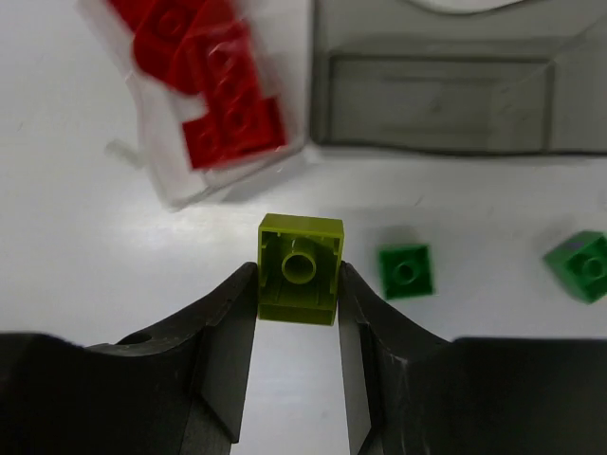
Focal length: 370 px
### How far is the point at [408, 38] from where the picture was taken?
24.1 cm

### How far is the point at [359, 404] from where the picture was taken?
7.5 cm

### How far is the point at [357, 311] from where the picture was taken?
9.5 cm

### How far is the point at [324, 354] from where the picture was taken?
25.3 cm

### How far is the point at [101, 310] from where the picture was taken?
26.3 cm

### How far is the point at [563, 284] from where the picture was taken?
24.0 cm

